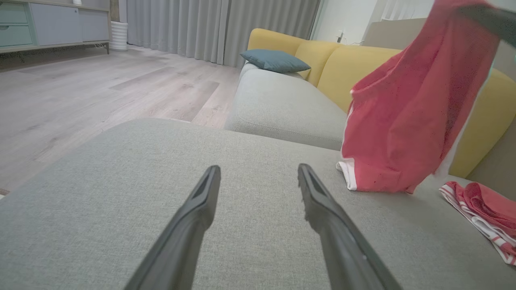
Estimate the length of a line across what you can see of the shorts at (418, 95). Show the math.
True size ~ 14.2 cm
Opposite edges: (370, 73), (468, 118)
Size in the image = sqrt((468 - 370)**2 + (118 - 73)**2) = 108 px
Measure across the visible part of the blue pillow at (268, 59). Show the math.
True size ~ 64.6 cm
Opposite edges: (241, 53), (310, 68)
Size in the image = sqrt((310 - 241)**2 + (68 - 53)**2) = 71 px
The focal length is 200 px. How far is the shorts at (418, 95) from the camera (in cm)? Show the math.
Distance from the camera = focal length * true size / size in the image = 200 * 14.2 / 108 = 26.3 cm
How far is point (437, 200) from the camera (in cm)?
36.9
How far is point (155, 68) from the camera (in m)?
2.267
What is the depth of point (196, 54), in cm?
342.3
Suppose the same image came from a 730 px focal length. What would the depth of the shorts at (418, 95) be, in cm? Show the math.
Distance from the camera = focal length * true size / size in the image = 730 * 14.2 / 108 = 96.0 cm
